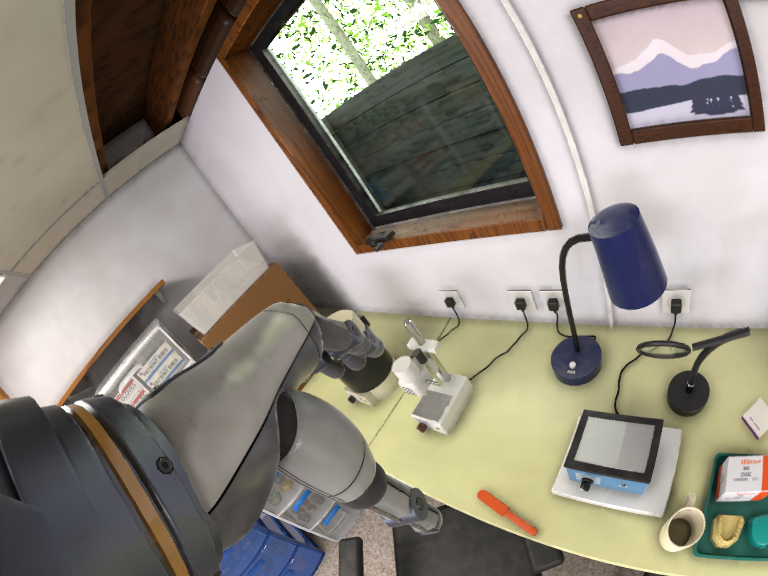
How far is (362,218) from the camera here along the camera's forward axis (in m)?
1.277

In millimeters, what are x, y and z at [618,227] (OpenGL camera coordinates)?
(360, 93, -405)

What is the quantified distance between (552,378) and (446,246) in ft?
1.676

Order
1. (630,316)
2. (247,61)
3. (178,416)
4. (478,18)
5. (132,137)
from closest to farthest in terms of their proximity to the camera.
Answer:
(178,416) → (478,18) → (630,316) → (247,61) → (132,137)

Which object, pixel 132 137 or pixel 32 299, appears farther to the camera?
pixel 132 137

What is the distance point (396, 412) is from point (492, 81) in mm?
983

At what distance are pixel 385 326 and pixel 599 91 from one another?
122.5 centimetres

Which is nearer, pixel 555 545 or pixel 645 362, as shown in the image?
pixel 555 545

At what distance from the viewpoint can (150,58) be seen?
885 millimetres

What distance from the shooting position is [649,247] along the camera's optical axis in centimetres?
39.9

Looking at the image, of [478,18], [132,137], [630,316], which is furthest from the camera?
[132,137]

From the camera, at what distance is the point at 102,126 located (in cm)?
103.1

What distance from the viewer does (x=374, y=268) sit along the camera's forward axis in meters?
1.329

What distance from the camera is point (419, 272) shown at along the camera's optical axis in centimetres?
117.6

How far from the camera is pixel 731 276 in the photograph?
0.452 m

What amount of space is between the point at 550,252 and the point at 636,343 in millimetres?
366

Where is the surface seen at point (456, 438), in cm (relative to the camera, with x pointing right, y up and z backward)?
(20.4, -42.3, -83.5)

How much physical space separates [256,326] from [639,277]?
0.554m

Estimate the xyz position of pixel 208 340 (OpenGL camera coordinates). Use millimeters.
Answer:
(-692, -207, -1147)

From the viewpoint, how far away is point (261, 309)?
1.305m

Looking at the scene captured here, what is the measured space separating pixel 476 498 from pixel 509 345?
1.633 feet

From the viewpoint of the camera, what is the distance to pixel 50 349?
1.028 meters

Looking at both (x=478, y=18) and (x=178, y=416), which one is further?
(x=478, y=18)
